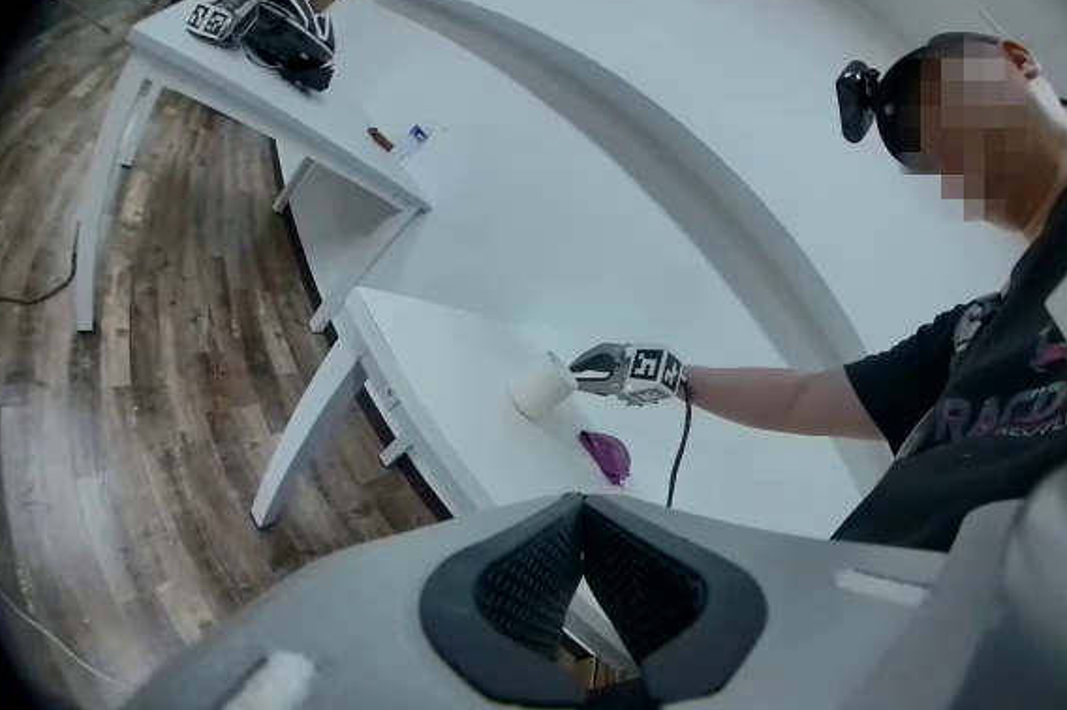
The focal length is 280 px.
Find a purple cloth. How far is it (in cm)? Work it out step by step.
Pixel: (613, 455)
Edge pixels: (594, 432), (626, 476)
Span in pixels = sqrt((626 - 594)**2 + (476 - 432)**2) = 54 px
Real span ~ 11.7 cm
Distance from the camera = focal length * real span / span in pixels = 280 * 11.7 / 54 = 60.7 cm
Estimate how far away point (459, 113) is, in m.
0.868
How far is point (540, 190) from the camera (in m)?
0.829
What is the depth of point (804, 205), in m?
0.570
